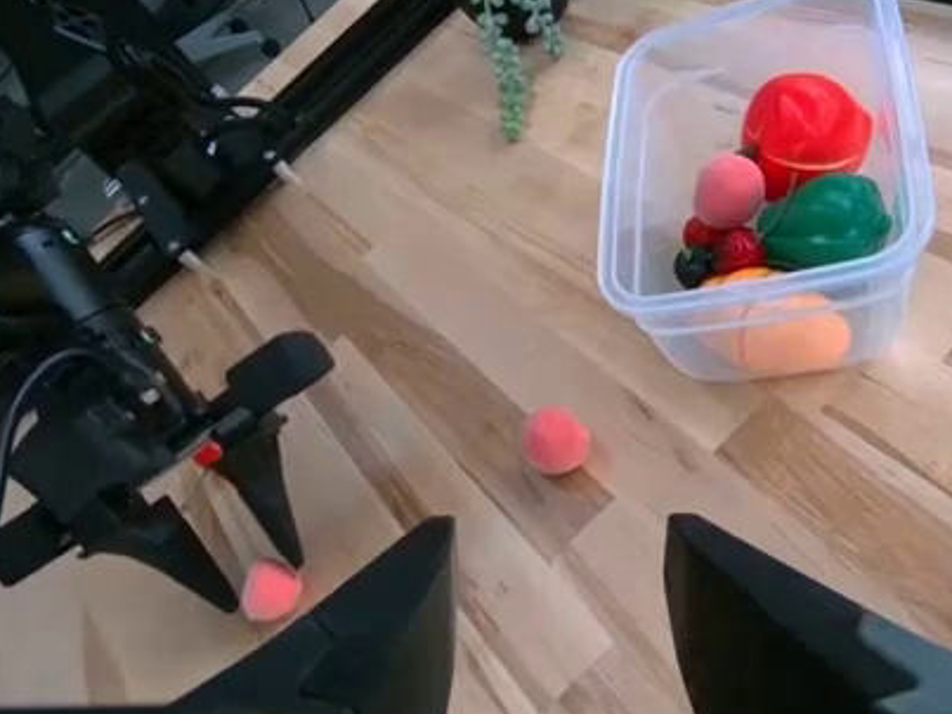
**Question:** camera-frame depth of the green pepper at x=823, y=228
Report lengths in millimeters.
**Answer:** 325 millimeters

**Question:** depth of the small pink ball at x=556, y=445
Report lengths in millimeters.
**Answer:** 362 millimeters

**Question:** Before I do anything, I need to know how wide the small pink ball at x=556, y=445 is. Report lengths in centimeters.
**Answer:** 3.0 centimeters

